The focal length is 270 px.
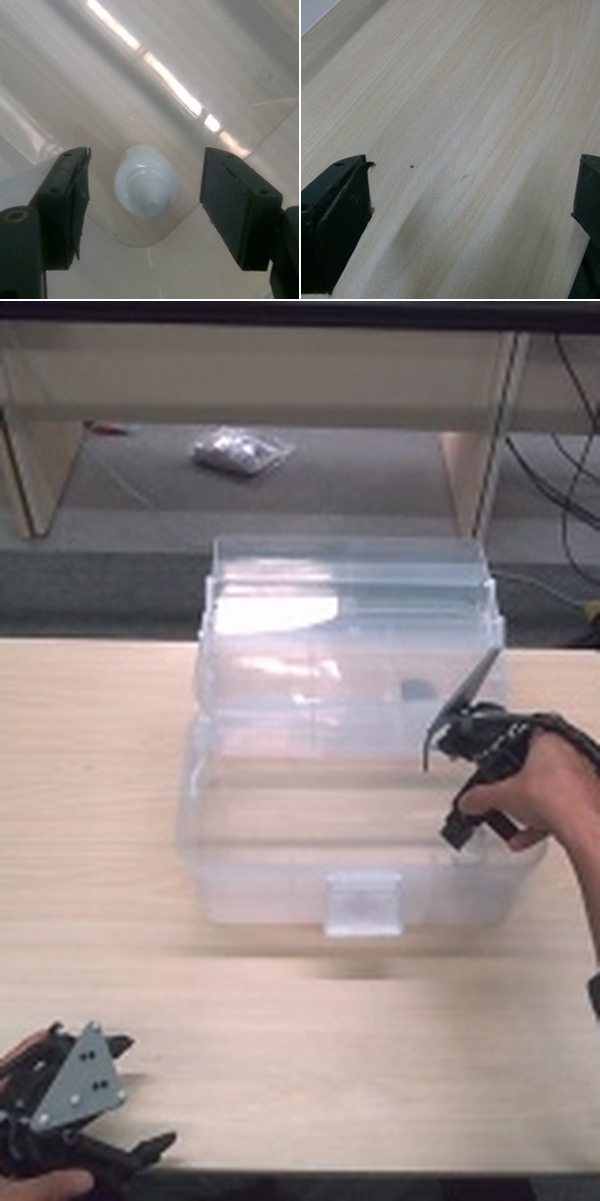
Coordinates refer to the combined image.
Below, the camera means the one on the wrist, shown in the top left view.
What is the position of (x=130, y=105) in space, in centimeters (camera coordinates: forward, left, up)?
(17.7, 1.3, 2.9)

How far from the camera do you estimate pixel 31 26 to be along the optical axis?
0.538 feet

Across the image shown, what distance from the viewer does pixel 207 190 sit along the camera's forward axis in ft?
0.36

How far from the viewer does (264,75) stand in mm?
183

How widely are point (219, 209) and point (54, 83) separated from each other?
0.13 meters

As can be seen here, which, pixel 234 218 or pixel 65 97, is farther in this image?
pixel 65 97

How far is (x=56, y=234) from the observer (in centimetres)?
7.2

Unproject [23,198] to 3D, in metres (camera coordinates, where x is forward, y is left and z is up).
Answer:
(0.178, 0.087, -0.034)

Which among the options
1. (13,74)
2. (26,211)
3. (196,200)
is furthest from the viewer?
(196,200)

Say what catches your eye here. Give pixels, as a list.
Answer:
- bottle [146,181]

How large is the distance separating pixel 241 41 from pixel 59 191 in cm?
15.6

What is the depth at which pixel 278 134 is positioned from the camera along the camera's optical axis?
19.0 cm

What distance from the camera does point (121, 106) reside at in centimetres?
17.6

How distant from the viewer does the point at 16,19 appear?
16.2cm

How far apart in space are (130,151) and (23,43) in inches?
3.84

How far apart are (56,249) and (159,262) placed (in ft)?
0.44

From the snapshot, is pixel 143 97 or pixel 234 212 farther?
pixel 143 97

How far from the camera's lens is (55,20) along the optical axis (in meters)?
0.17
